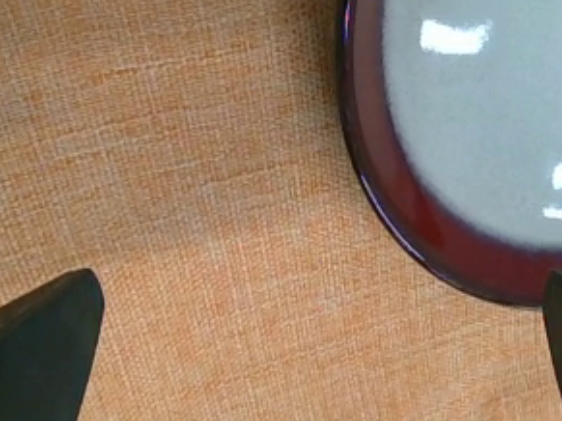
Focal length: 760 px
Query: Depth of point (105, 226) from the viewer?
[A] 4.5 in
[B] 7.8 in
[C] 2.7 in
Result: B
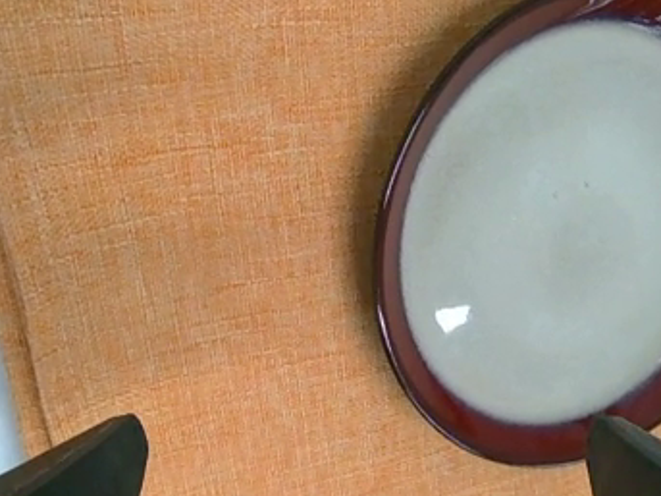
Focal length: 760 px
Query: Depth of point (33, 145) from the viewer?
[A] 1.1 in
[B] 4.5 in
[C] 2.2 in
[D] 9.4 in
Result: D
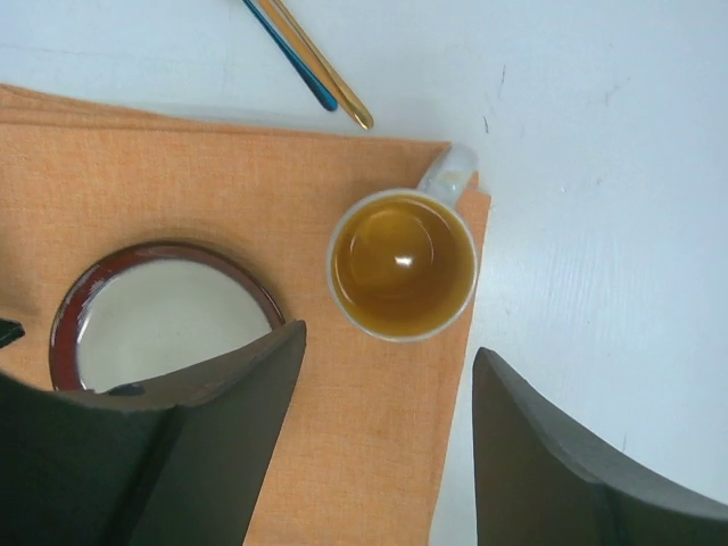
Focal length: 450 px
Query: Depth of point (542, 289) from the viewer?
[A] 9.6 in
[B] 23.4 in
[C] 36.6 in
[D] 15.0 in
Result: D
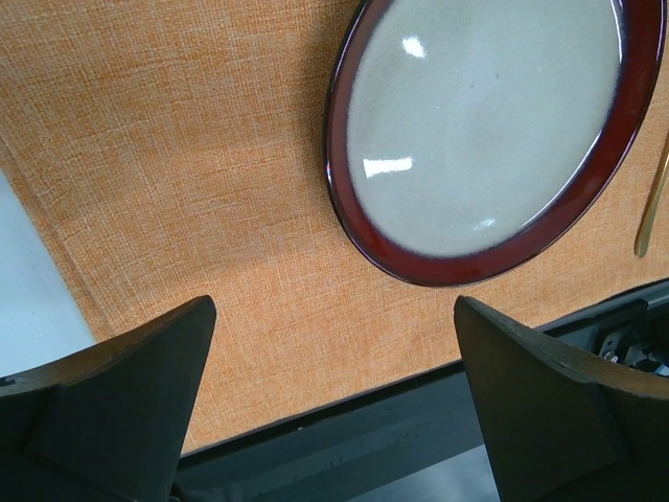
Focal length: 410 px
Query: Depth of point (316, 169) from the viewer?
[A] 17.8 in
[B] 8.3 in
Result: B
